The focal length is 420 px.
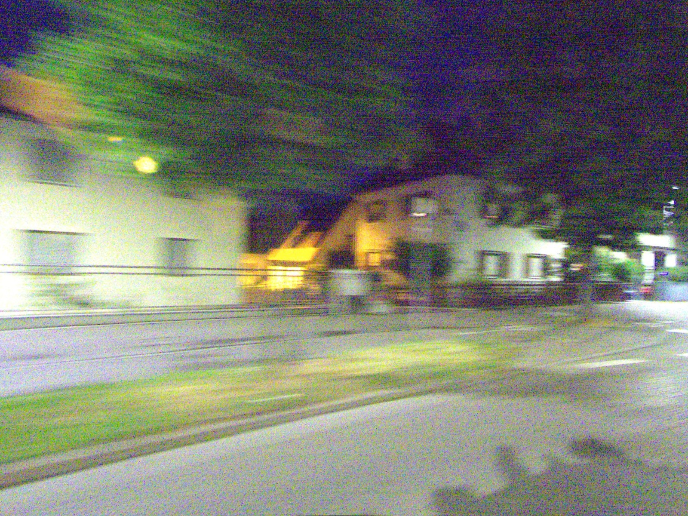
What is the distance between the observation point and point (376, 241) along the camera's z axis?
85.3ft

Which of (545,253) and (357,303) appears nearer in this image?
(357,303)

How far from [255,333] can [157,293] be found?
8.96 metres

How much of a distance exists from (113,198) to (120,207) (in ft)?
1.13

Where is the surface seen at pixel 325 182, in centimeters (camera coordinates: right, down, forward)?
(-21, -82, 484)

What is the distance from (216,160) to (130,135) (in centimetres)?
117

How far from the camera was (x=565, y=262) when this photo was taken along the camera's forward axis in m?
21.2

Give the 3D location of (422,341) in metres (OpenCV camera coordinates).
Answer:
(1.43, 1.45, 7.63)

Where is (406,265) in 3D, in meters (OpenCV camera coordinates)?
(2.84, 0.33, 19.35)

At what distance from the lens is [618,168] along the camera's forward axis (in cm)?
1154

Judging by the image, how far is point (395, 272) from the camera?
21.1 m

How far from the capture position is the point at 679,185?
11.9 m

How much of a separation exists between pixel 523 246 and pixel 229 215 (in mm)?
16171

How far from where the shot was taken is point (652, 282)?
77.1ft

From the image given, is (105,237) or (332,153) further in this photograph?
(105,237)

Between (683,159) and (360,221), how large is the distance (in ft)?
58.9

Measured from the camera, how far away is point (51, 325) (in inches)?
323

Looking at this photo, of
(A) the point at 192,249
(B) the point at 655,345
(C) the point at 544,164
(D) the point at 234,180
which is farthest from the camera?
(A) the point at 192,249

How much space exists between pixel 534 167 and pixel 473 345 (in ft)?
30.5

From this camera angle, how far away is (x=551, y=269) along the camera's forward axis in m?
22.4

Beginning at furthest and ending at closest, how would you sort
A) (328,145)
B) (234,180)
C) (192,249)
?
1. (192,249)
2. (234,180)
3. (328,145)

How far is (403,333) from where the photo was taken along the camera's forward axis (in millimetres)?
8242

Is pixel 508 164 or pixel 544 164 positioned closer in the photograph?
pixel 508 164
